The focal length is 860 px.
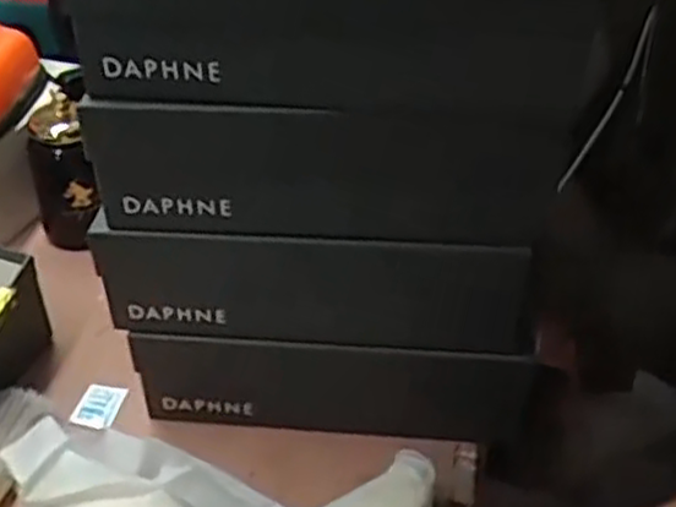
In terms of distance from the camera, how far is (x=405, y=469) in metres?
0.584

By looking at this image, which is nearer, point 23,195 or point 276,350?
point 276,350

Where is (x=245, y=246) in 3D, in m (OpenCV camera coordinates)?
(-0.063, -0.005, 0.580)

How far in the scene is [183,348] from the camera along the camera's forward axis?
2.107ft

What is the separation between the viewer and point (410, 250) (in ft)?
1.852

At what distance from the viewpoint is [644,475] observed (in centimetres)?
103.6

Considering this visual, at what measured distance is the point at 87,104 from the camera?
0.524 metres

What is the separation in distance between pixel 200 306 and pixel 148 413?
0.128 metres

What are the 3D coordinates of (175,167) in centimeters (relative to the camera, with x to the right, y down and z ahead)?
(-10.4, -5.5, 54.5)

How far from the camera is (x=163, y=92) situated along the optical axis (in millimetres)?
512

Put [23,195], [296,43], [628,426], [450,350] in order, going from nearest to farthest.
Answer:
[296,43] < [450,350] < [23,195] < [628,426]

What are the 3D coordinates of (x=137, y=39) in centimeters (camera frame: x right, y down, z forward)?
(-11.7, -12.5, 49.4)

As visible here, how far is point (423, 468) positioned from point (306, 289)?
5.62 inches

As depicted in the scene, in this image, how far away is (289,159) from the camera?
548 millimetres

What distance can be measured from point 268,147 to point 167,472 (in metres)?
0.238

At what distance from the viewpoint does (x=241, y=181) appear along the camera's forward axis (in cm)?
55.4

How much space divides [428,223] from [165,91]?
0.247 metres

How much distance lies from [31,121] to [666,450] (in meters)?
0.792

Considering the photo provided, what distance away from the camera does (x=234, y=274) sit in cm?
59.5

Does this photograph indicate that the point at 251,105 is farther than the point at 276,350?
No

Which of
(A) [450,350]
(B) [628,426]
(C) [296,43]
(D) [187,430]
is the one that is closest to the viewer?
(C) [296,43]

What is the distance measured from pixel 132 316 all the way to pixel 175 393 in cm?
8.2

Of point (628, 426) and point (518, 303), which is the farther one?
point (628, 426)
